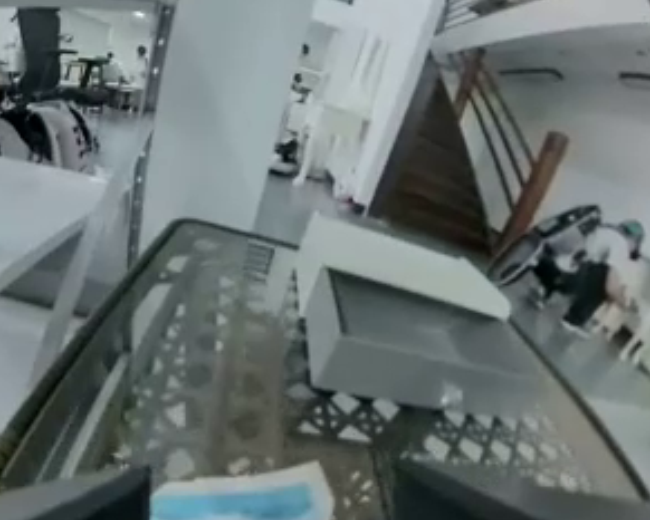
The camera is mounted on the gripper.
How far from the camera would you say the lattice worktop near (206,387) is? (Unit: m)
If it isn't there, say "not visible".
The estimated depth of the lattice worktop near (206,387) from the camera is 0.24 meters.
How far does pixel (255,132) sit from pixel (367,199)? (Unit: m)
distance from pixel (367,199) to pixel (255,132) is roughly 2.41 meters
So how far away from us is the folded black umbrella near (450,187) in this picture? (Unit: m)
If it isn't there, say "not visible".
not visible
